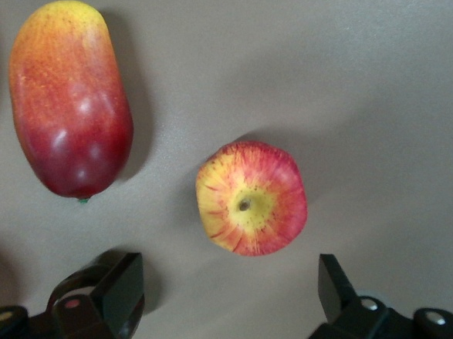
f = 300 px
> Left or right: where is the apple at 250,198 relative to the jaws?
Right.
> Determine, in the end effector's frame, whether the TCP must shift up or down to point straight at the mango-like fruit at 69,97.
Up.
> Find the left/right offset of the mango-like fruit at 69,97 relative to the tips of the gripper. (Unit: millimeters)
Left: 90 mm.
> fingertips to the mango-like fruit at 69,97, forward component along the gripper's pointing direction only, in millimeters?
11 mm.
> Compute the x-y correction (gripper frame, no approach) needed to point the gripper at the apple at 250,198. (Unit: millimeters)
Right: 11 mm, then up: 39 mm.
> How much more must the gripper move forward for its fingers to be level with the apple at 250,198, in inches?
0.3 in.
